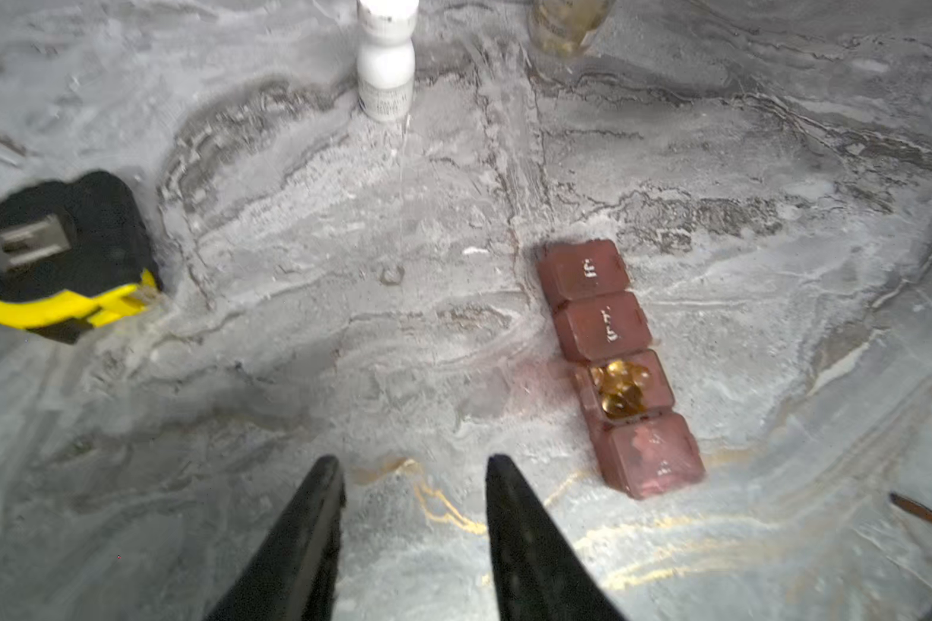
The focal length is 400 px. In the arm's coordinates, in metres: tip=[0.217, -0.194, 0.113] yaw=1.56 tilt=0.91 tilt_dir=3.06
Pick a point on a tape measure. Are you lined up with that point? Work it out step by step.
Tape measure: at (58, 253)
Spot straight below the gripper: (392, 471)
Gap right in the picture ≈ -0.153 m
Gap up in the picture ≈ 0.084 m
Picture right, in the arm's axes = (cos(yaw), sin(yaw)) = (cos(1.56), sin(1.56)) = (0.011, 1.000)
Picture up, in the arm's axes = (-sin(yaw), cos(yaw)) = (-1.000, 0.011)
Move = gap right × picture right + gap up × picture up = -0.153 × (0.011, 1.000) + 0.084 × (-1.000, 0.011) = (-0.086, -0.152) m
Goal = tip + move = (0.217, -0.194) + (-0.086, -0.152) = (0.131, -0.346) m
Distance to move = √((-0.086)² + (-0.152)²) = 0.175 m
Lined up (within 0.02 m)? 0.175 ≥ 0.02, so no
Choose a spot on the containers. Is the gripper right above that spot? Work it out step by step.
Containers: at (616, 364)
Spot straight below the gripper: (392, 471)
Gap right in the picture ≈ 0.109 m
Gap up in the picture ≈ 0.042 m
Picture right, in the arm's axes = (cos(yaw), sin(yaw)) = (cos(1.56), sin(1.56)) = (0.011, 1.000)
Picture up, in the arm's axes = (-sin(yaw), cos(yaw)) = (-1.000, 0.011)
Move = gap right × picture right + gap up × picture up = 0.109 × (0.011, 1.000) + 0.042 × (-1.000, 0.011) = (-0.041, 0.109) m
Goal = tip + move = (0.217, -0.194) + (-0.041, 0.109) = (0.176, -0.085) m
Distance to move = √((-0.041)² + 0.109²) = 0.116 m
Lined up (within 0.02 m)? 0.116 ≥ 0.02, so no
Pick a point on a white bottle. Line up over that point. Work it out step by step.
White bottle: at (385, 50)
Spot straight below the gripper: (392, 471)
Gap right in the picture ≈ -0.009 m
Gap up in the picture ≈ 0.191 m
Picture right, in the arm's axes = (cos(yaw), sin(yaw)) = (cos(1.56), sin(1.56)) = (0.011, 1.000)
Picture up, in the arm's axes = (-sin(yaw), cos(yaw)) = (-1.000, 0.011)
Move = gap right × picture right + gap up × picture up = -0.009 × (0.011, 1.000) + 0.191 × (-1.000, 0.011) = (-0.191, -0.007) m
Goal = tip + move = (0.217, -0.194) + (-0.191, -0.007) = (0.026, -0.201) m
Distance to move = √((-0.191)² + (-0.007)²) = 0.191 m
Lined up before moving (within 0.02 m)? 0.191 ≥ 0.02, so no
